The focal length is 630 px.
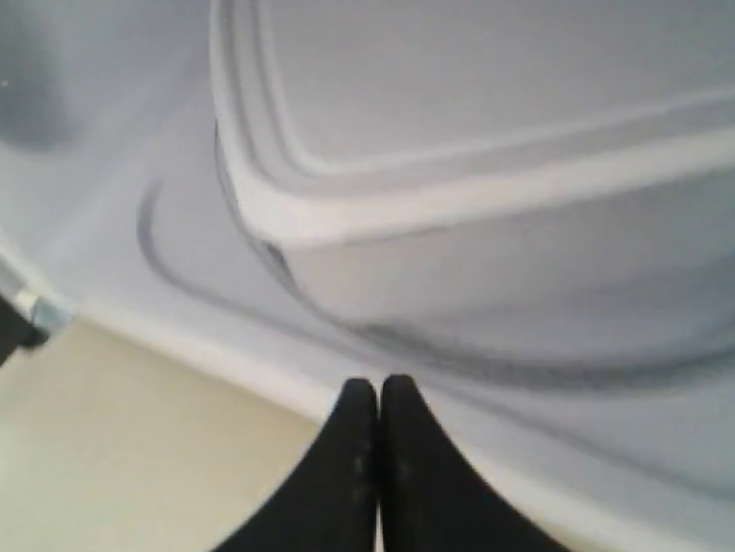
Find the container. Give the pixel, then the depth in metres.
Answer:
(508, 167), 0.120 metres

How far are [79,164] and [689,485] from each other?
21.0 cm

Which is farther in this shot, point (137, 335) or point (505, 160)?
point (137, 335)

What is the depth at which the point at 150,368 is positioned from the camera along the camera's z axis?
0.826ft

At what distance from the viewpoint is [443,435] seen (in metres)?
0.094

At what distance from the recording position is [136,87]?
23.8 centimetres

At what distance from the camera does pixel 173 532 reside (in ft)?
0.703

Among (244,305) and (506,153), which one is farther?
(244,305)

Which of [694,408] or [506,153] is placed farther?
[694,408]

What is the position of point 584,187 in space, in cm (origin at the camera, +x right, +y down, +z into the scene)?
(4.1, -1.7, 11.9)

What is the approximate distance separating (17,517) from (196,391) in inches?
2.80

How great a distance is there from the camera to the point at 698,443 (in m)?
0.157

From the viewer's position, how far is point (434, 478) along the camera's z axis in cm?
8.2

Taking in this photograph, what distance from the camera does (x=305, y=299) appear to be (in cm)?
19.7

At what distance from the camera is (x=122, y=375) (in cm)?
25.2

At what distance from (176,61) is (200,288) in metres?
0.105

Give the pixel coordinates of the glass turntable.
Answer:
(204, 275)

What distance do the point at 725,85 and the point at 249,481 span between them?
18.5 centimetres

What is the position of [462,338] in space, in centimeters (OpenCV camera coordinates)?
(2.7, 1.8, 18.1)
